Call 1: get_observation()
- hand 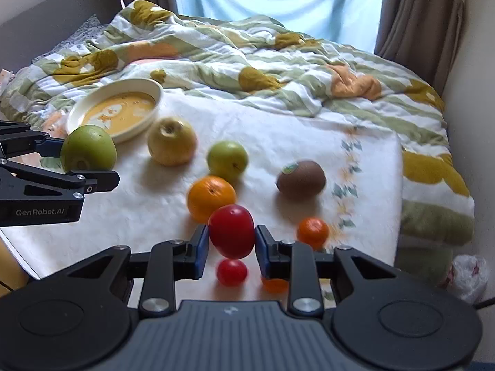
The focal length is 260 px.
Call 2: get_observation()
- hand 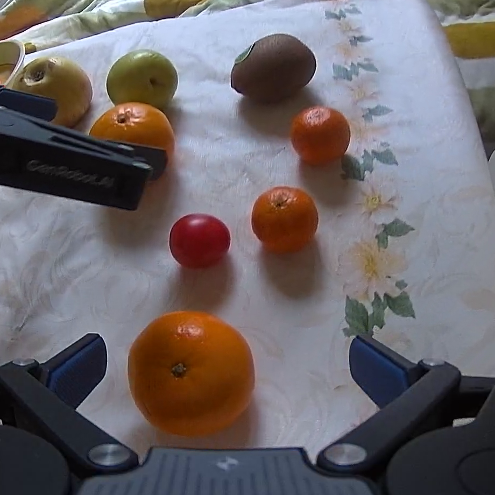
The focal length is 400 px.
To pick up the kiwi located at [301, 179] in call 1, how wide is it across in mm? 61 millimetres
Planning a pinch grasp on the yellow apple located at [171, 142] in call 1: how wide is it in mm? 70 millimetres
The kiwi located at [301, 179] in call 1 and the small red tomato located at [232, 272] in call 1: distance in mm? 135 millimetres
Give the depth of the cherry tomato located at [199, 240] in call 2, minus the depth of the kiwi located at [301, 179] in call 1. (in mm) -89 millimetres
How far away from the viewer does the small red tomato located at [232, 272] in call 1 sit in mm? 239 millimetres
